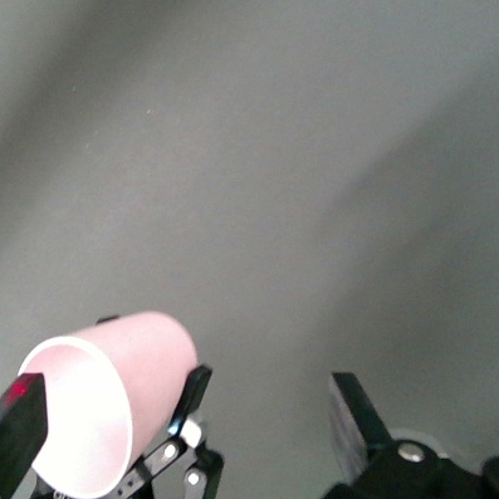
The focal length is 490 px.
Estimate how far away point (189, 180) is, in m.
0.620
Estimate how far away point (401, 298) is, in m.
0.598
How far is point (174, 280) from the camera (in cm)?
66.7
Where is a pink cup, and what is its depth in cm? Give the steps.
Location: (116, 373)
Edge pixels: (90, 328), (130, 464)
Apparent size = √((130 − 90)² + (464 − 328)²) = 142 px
Real size ≈ 7.1 cm
Distance from the camera = focal length × real size / apparent size = 490 × 7.1 / 142 = 24.5 cm
